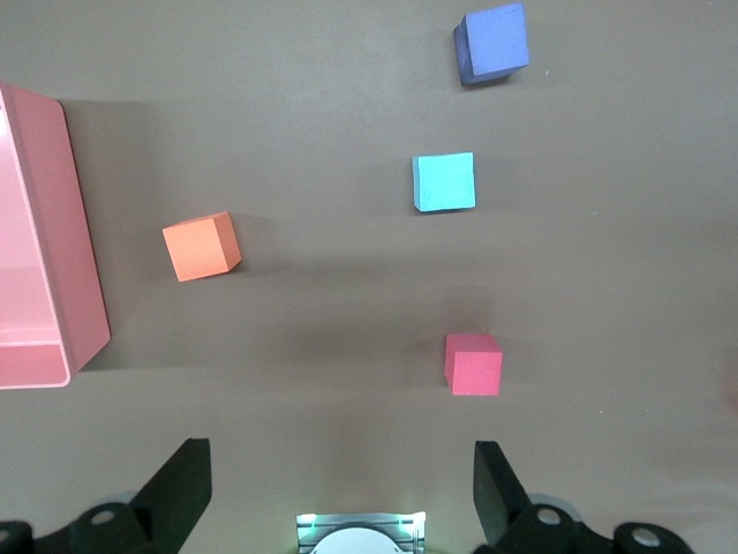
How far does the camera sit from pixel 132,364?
60.7 cm.
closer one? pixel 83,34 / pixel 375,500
Pixel 83,34.
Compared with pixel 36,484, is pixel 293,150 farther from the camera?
No.
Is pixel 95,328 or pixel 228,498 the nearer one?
Pixel 95,328.
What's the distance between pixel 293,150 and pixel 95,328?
33.4 cm.
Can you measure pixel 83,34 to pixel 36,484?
62.3 cm.
